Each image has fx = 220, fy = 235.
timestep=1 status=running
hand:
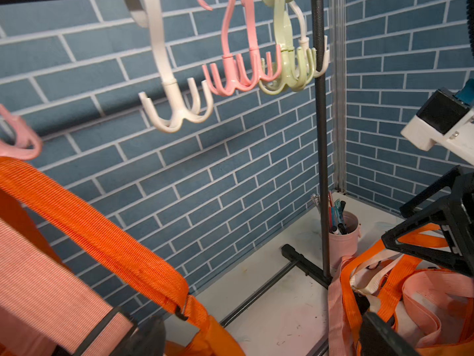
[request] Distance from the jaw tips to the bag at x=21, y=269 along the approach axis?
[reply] Approx. 6.6 cm.
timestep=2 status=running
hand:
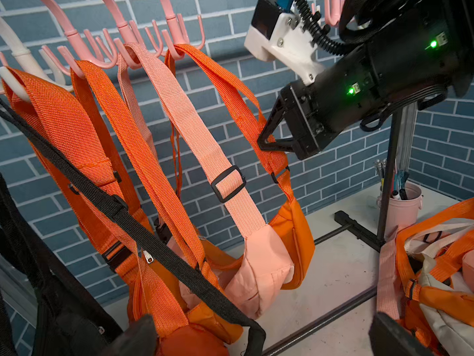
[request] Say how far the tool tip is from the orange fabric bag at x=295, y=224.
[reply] Approx. 20.0 cm.
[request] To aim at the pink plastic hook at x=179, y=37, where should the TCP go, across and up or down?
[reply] 10.1 cm left; 12.0 cm up.
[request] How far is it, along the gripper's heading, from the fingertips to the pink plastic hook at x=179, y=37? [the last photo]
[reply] Approx. 25.6 cm.
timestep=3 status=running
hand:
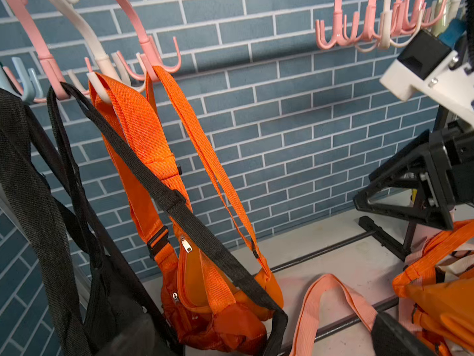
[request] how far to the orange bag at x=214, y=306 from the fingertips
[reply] Approx. 26.0 cm.
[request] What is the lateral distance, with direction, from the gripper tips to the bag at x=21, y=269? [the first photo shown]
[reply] 18.9 cm left.
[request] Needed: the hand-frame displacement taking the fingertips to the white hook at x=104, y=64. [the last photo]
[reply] 17.6 cm left; 9.2 cm up; 21.6 cm forward.
